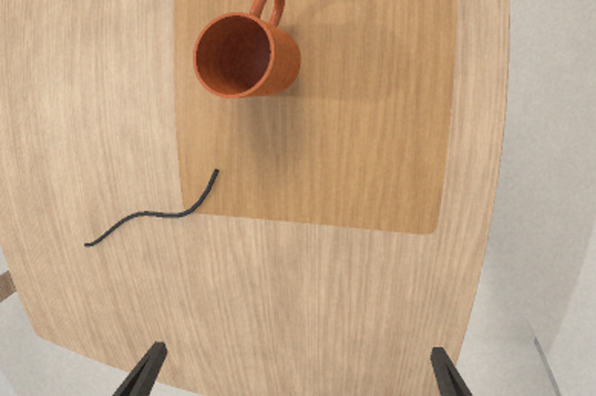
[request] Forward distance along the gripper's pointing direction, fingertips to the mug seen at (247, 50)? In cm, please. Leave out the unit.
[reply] 29.5
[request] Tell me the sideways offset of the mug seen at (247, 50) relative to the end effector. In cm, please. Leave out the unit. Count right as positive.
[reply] -7.2
